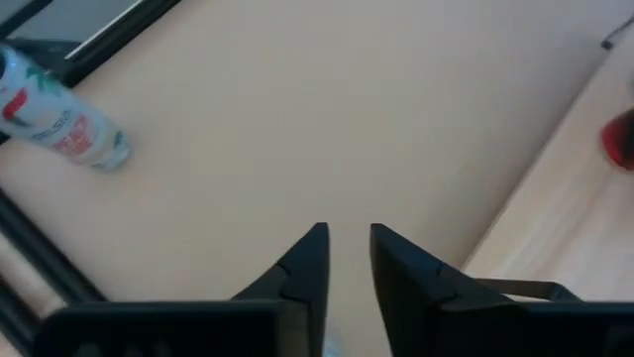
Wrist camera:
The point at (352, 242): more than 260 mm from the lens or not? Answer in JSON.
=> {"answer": true}
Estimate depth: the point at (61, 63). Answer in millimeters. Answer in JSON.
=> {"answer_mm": 348}
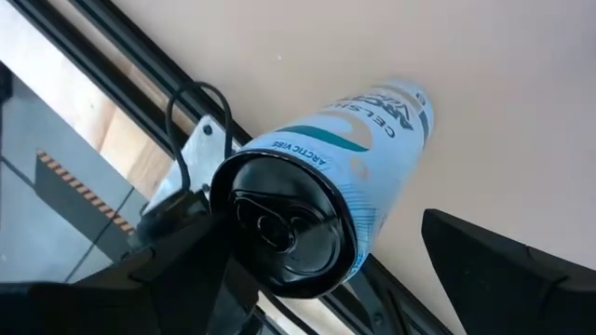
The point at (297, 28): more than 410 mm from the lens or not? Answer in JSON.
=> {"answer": false}
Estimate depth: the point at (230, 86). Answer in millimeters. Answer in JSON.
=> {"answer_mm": 222}
